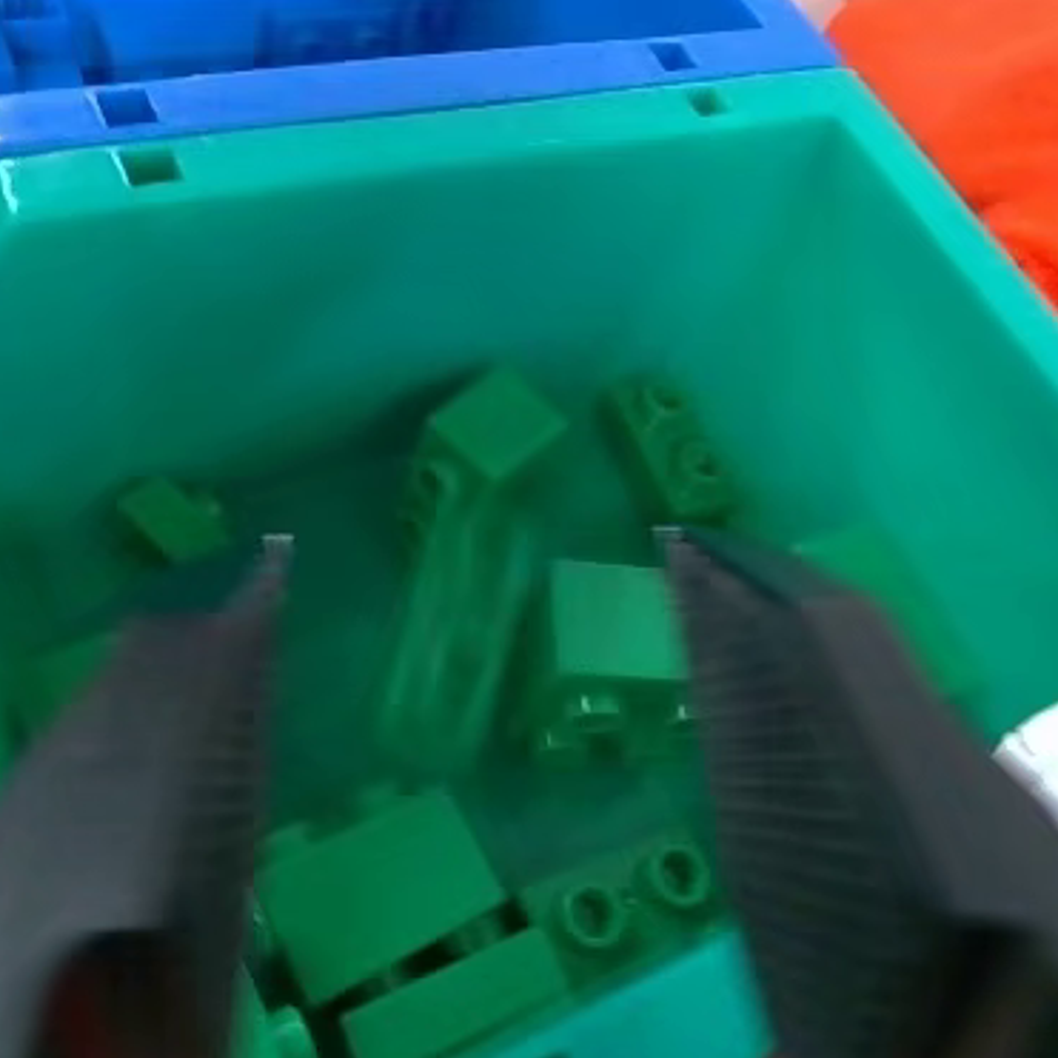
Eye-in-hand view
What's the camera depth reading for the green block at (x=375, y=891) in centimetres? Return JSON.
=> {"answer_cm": 15.3}
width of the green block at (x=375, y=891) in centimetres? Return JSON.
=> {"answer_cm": 1.8}
